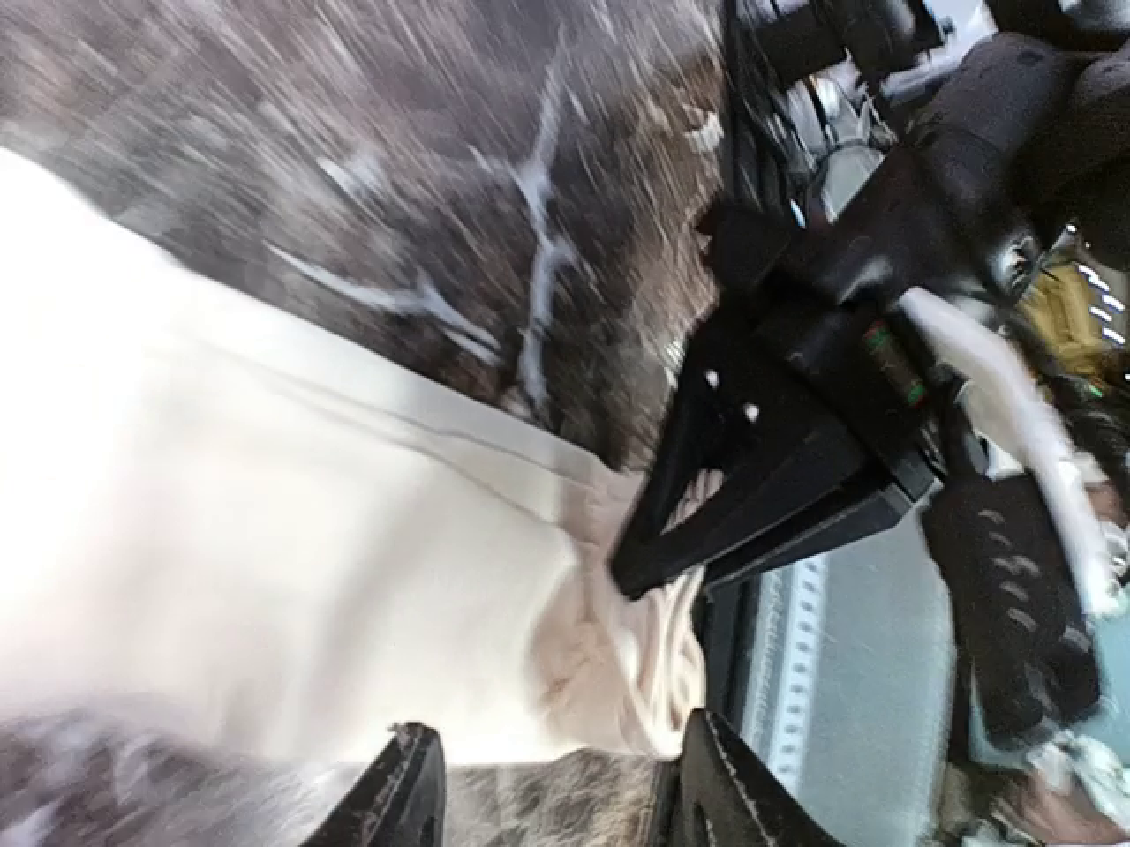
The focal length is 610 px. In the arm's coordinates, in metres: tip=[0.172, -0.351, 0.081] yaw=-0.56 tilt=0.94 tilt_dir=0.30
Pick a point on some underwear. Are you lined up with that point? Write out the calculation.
Underwear: pixel (265, 547)
Spot straight below the gripper: (393, 690)
Error right in the image ≈ -0.033 m
Error up in the image ≈ 0.035 m
Image right, in the arm's axes = (cos(yaw), sin(yaw)) = (cos(-0.56), sin(-0.56)) = (0.847, -0.531)
Image up, in the arm's axes = (-sin(yaw), cos(yaw)) = (0.531, 0.847)
Move = error right * image right + error up * image up = -0.033 * (0.847, -0.531) + 0.035 * (0.531, 0.847) = (-0.009, 0.047) m
Target = tip + move = (0.172, -0.351) + (-0.009, 0.047) = (0.163, -0.304) m
Length of the move = sqrt((-0.009)^2 + 0.047^2) = 0.048 m
Lined up (within 0.02 m)? 0.048 >= 0.02, so no
